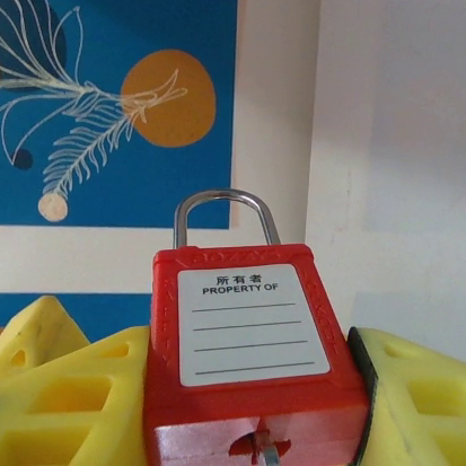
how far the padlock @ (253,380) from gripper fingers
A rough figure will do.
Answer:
2cm
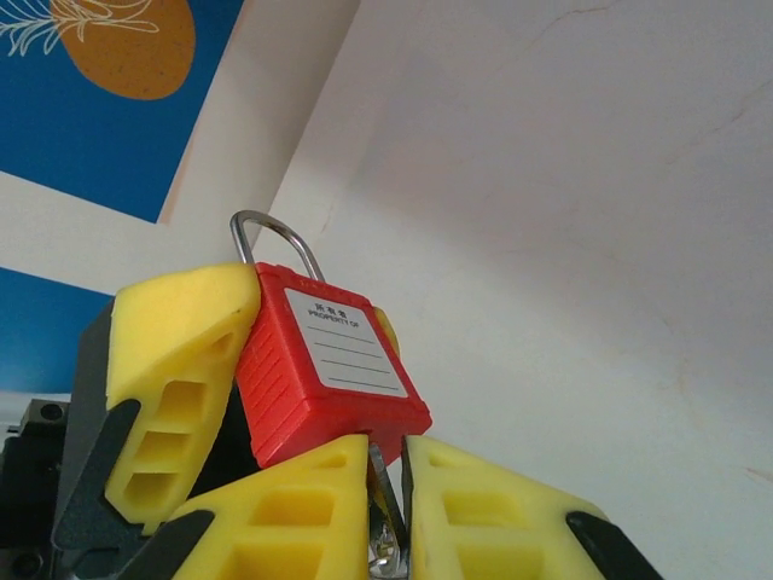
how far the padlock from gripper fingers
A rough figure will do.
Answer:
2cm
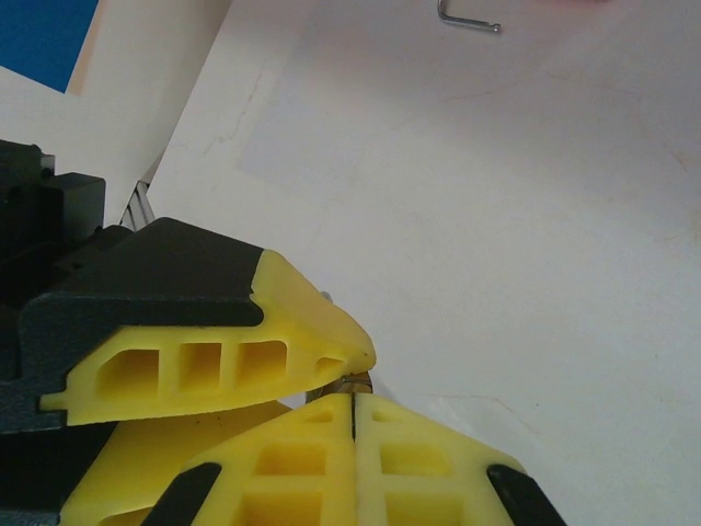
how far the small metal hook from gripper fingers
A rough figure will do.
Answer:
22cm
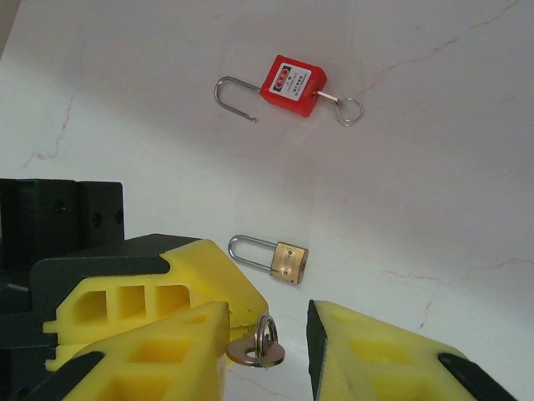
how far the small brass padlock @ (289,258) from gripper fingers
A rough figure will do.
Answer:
18cm
